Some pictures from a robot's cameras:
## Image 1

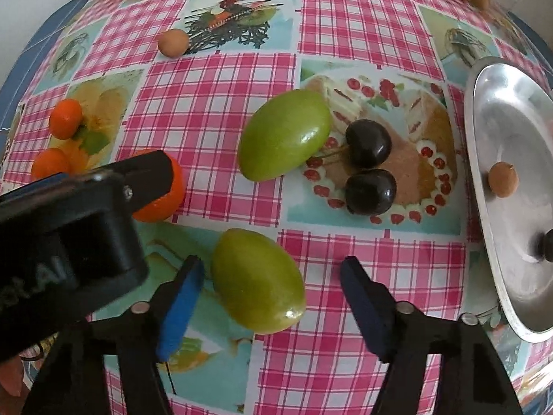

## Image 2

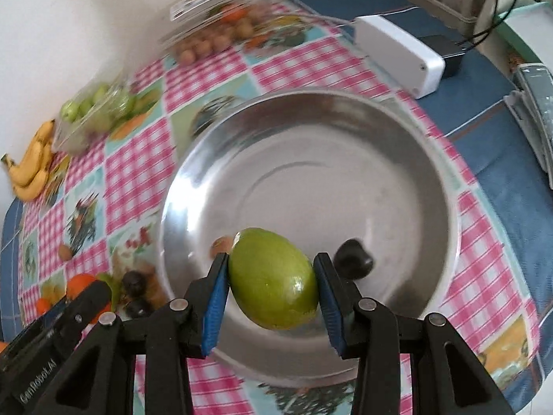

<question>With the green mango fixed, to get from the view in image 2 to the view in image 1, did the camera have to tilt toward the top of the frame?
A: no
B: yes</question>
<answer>A</answer>
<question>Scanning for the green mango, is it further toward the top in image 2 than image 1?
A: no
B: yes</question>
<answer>A</answer>
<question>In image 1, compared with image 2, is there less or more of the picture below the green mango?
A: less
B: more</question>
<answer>B</answer>
